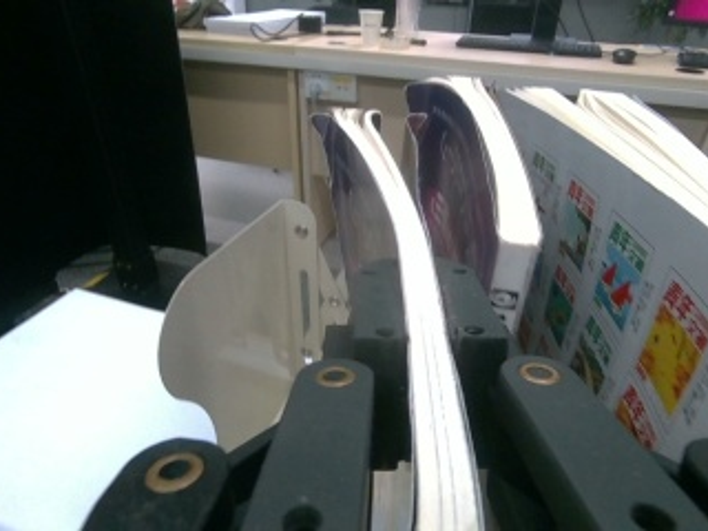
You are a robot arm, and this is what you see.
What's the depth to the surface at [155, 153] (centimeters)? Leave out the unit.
138.1
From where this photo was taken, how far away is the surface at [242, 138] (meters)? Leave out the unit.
1.680
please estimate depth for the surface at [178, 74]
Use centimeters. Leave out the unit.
125.1
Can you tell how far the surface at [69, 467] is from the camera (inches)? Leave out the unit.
13.6
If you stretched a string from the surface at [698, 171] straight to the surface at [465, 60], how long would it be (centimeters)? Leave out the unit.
132.9
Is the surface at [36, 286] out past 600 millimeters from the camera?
Yep.
